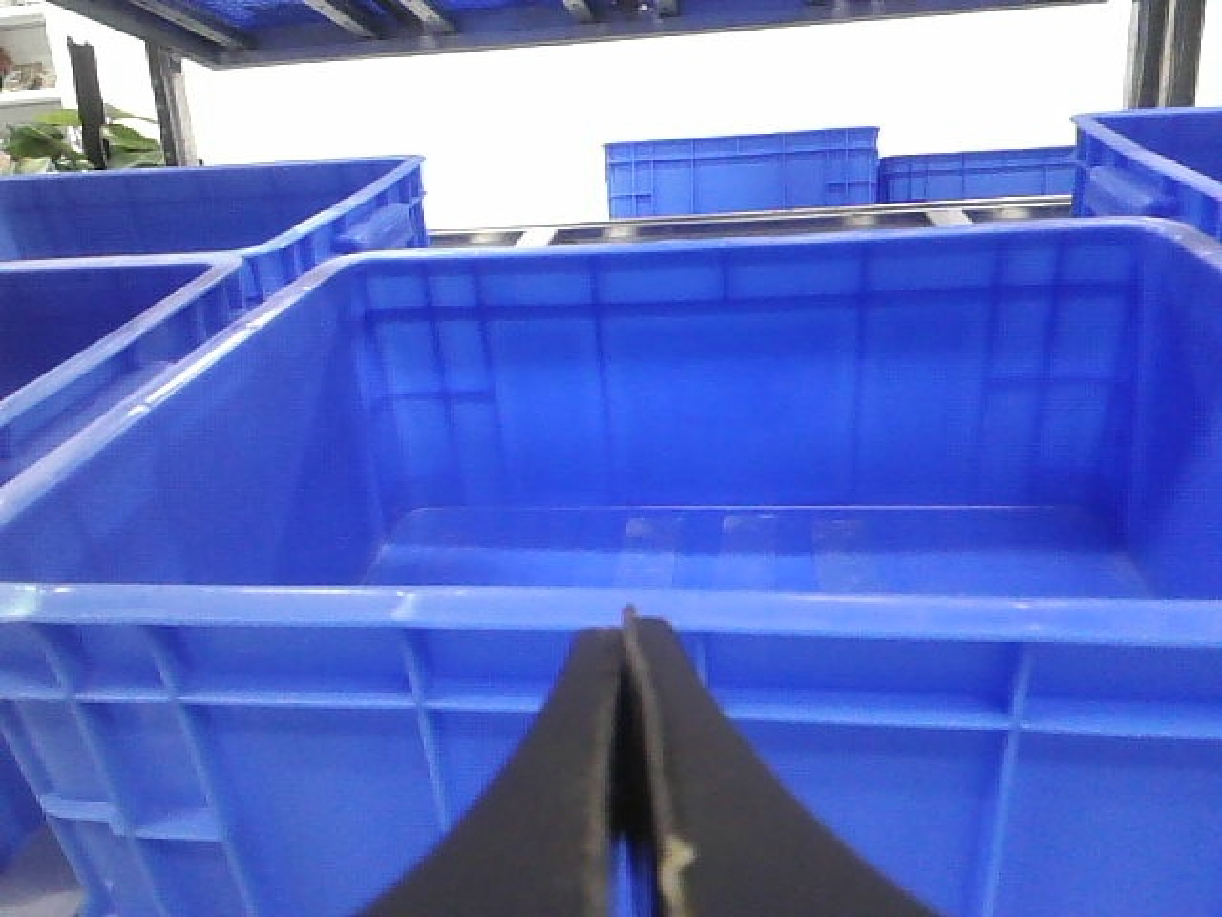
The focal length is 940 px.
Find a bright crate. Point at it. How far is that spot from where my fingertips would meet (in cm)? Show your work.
Where the fingertips would meet: at (629, 695), depth ~ 11.7 cm
Bright crate: at (808, 167), depth ~ 147.2 cm
Forward = object depth - fingertip depth = 147.2 - 11.7 = 135.5 cm
Right of the fingertips ~ 31.5 cm
Down from the fingertips ~ -45.3 cm
Total distance = sqrt(forward**2 + right**2 + down**2) = sqrt(135.5**2 + 31.5**2 + (-45.3)**2) = 146.3 cm
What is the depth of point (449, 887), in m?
0.065
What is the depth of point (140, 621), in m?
0.224
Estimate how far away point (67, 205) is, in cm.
87.5
